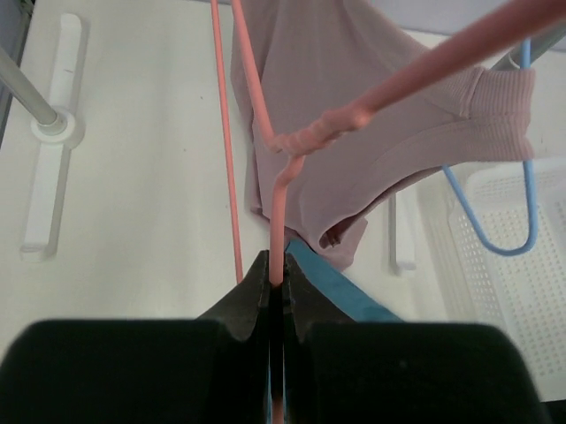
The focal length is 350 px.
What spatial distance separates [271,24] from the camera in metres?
0.385

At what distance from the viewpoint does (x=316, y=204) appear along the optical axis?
1.165ft

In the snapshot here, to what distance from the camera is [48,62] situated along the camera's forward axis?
509 mm

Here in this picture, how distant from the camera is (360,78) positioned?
0.263 metres

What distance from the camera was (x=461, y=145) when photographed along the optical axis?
0.191 m

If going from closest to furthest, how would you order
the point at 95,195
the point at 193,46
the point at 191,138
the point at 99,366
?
the point at 99,366, the point at 95,195, the point at 191,138, the point at 193,46

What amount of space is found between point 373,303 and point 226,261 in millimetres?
216

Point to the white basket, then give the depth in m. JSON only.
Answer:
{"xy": [516, 292], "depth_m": 0.534}

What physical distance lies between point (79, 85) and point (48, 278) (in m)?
0.280

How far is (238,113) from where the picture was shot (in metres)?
0.539

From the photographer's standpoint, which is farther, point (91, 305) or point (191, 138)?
point (191, 138)

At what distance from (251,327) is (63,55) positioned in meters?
0.583

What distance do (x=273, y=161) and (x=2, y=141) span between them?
1.263ft

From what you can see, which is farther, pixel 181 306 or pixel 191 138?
pixel 191 138

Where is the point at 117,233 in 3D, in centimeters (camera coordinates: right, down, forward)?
(-22.6, 2.5, 46.4)

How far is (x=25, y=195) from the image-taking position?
457 mm

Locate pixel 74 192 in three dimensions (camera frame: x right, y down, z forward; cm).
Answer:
(-28.7, -3.2, 46.8)

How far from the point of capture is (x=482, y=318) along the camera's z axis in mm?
516
